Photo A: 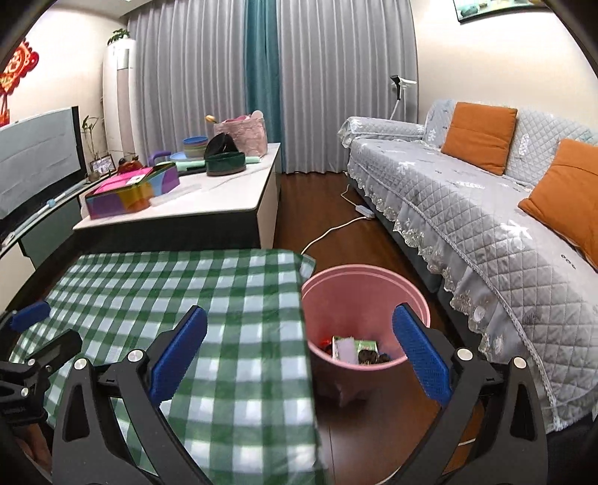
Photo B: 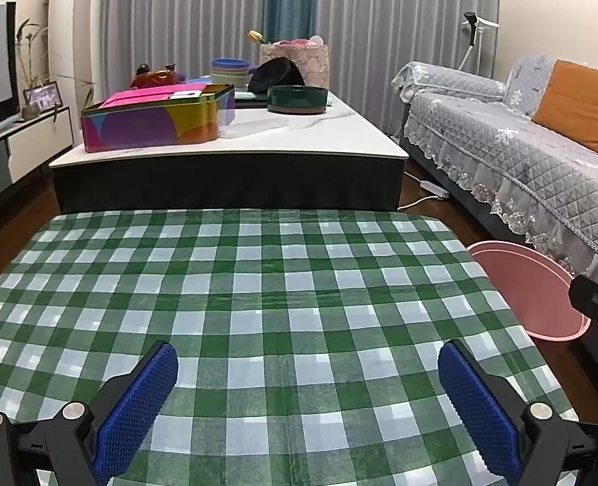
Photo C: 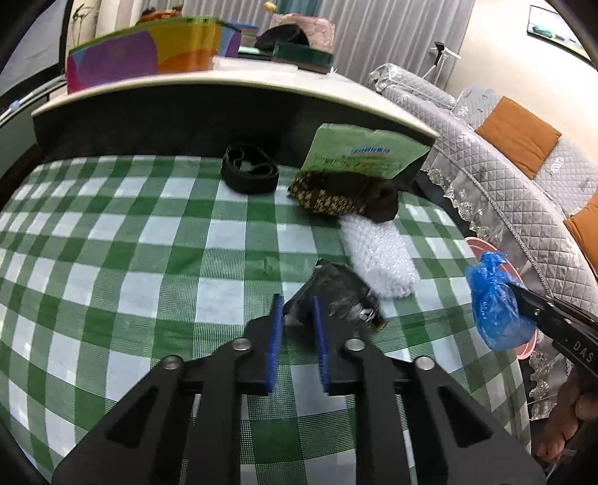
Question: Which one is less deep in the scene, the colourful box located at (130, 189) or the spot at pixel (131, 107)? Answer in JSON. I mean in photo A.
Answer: {"result": "colourful box located at (130, 189)"}

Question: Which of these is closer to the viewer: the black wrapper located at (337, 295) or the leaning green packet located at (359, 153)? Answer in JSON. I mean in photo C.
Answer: {"result": "black wrapper"}

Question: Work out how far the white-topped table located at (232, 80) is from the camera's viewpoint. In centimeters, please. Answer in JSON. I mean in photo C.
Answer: {"result_cm": 17.6}

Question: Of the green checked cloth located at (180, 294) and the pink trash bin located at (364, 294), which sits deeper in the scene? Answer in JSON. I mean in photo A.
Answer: {"result": "pink trash bin"}

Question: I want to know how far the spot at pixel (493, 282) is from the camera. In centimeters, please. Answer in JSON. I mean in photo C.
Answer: {"result_cm": 12.3}

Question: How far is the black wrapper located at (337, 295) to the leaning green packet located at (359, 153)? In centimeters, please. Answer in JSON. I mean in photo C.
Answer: {"result_cm": 11.1}

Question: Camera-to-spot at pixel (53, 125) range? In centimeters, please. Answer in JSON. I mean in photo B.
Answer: {"result_cm": 132.5}

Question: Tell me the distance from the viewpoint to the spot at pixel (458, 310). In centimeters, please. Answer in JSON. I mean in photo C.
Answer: {"result_cm": 17.9}

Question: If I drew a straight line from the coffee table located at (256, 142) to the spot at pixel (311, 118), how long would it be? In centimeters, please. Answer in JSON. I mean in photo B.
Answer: {"result_cm": 24.2}

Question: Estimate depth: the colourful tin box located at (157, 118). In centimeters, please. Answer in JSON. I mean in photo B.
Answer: {"result_cm": 44.7}

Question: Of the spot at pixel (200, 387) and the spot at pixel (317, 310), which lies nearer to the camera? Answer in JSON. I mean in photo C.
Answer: {"result": "spot at pixel (200, 387)"}

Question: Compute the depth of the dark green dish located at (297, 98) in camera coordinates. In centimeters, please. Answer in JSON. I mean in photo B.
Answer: {"result_cm": 70.5}

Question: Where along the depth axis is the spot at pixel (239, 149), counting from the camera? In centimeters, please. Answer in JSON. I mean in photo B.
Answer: {"result_cm": 45.1}

